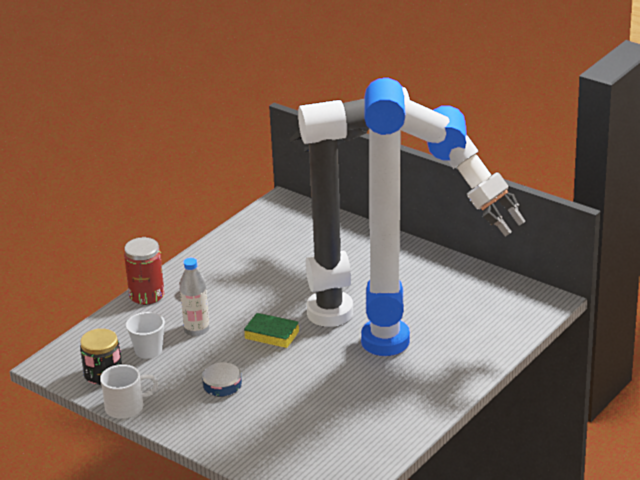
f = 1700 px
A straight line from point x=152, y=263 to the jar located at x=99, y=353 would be 0.3 metres long.
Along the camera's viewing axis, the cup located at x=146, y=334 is 3.7 metres out.
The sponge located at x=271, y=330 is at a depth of 3.8 metres.
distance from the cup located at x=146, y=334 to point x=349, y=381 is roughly 0.5 metres
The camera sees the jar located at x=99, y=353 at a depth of 3.7 metres.
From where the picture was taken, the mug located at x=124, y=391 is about 3.6 metres away.
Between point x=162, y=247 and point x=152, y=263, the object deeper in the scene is point x=162, y=247.
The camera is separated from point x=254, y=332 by 3.8 metres.
